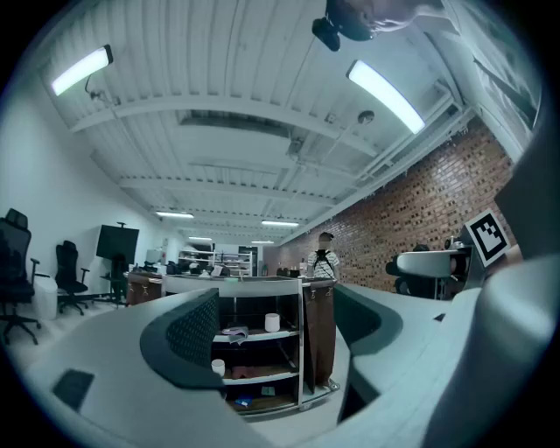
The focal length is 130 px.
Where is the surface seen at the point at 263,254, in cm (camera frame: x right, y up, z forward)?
(-62.7, -140.5, 570.1)

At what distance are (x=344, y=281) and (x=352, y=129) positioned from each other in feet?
10.604

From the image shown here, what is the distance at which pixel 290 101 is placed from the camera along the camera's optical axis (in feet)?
4.200

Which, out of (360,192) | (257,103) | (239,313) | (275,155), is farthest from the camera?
(360,192)

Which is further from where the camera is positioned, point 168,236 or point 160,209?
point 168,236

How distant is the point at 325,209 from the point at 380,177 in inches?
88.04

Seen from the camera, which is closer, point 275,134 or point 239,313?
point 239,313

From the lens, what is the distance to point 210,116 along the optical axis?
1.348m

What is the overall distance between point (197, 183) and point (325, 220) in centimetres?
364.5

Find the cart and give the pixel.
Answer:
[262,349]

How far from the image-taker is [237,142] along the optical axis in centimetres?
148.2

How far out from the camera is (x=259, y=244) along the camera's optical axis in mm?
5655

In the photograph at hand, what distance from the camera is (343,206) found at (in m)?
3.261

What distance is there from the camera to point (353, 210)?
2.937 metres

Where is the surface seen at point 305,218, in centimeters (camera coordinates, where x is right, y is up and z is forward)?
(107.2, 15.9, 501.6)

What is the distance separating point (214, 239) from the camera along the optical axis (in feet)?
16.530

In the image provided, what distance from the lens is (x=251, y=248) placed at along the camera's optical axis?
17.947 feet

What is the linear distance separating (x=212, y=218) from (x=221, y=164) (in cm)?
311.1
